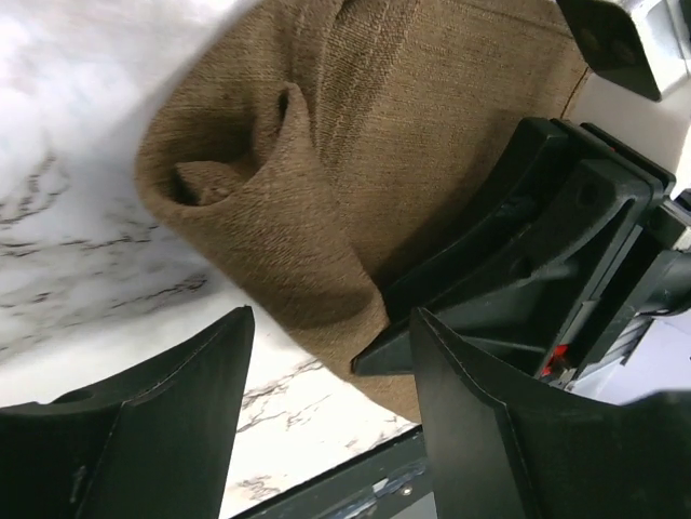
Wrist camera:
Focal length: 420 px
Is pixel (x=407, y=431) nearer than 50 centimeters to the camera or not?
Yes.
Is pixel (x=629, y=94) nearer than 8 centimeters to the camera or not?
No.
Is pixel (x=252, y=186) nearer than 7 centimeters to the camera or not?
No.
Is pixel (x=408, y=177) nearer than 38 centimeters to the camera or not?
Yes.
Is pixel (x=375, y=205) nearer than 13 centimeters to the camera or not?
No.
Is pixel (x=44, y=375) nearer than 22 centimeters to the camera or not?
Yes.
